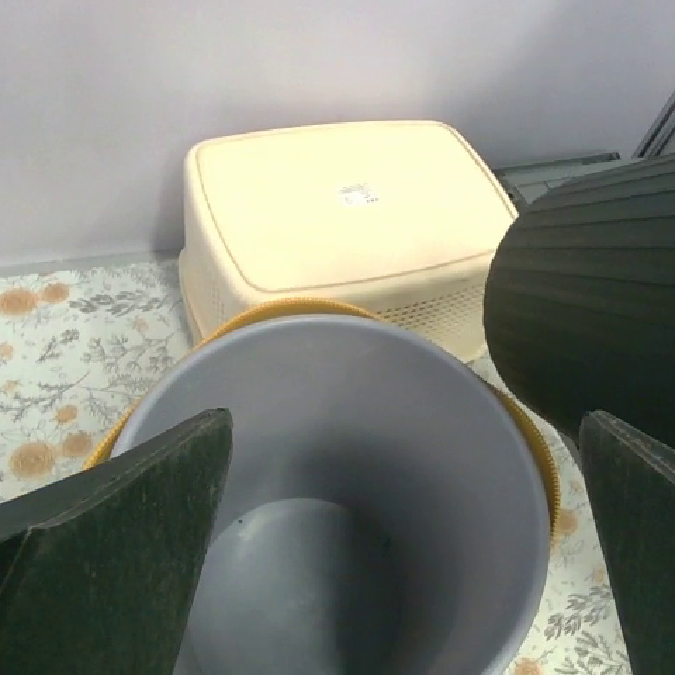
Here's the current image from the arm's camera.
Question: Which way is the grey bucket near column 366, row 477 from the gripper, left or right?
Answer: Left.

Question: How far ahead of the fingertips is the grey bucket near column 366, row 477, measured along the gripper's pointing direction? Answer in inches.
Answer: ~5.6 inches.

